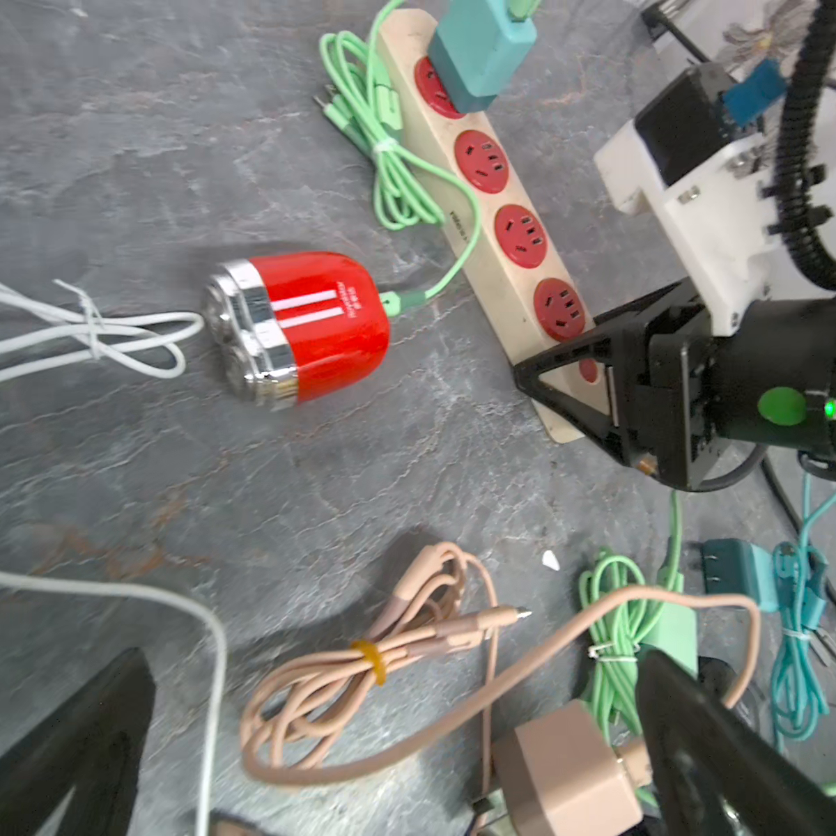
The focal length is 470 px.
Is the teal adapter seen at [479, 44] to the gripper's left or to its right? The answer is right.
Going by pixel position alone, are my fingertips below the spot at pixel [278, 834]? No.
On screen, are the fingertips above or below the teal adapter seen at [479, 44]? The fingertips appear below the teal adapter seen at [479, 44] in the photo.
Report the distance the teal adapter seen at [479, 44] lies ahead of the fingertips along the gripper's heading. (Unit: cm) Something like 21.8 cm.
